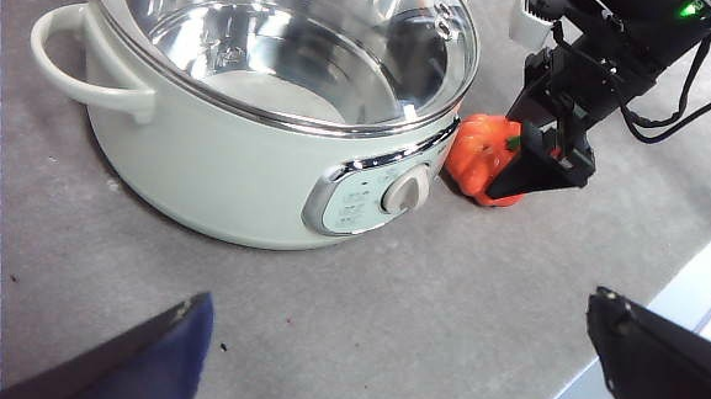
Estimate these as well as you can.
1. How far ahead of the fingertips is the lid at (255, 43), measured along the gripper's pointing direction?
About 35.5 centimetres.
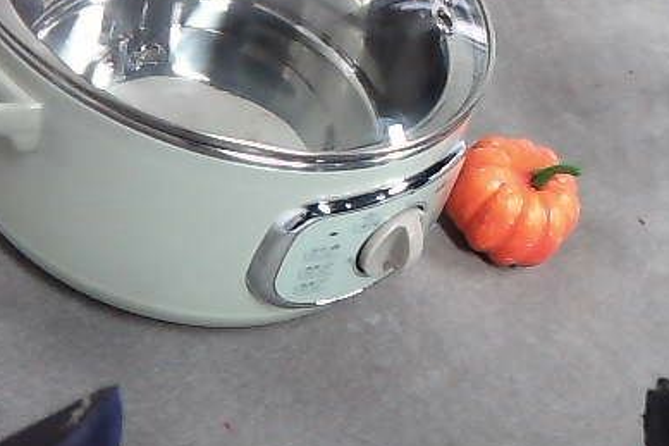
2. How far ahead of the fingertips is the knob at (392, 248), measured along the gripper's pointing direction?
About 21.1 centimetres.
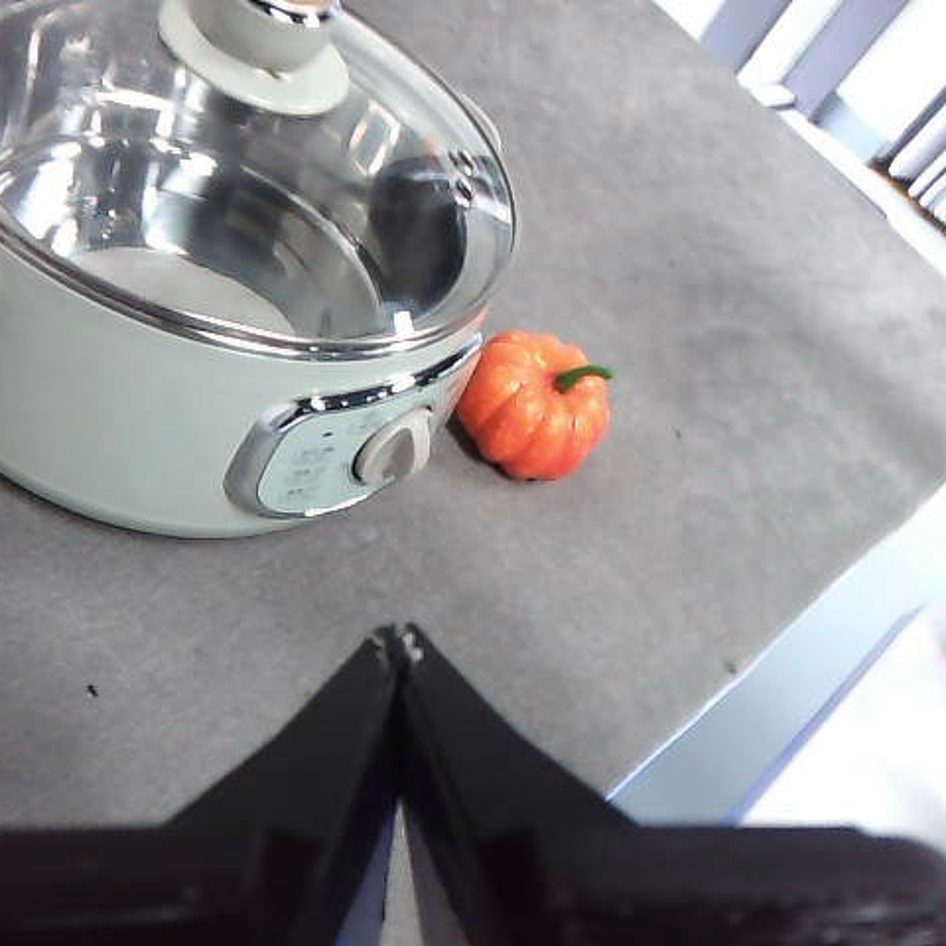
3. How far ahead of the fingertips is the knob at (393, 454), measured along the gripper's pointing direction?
About 21.0 centimetres.
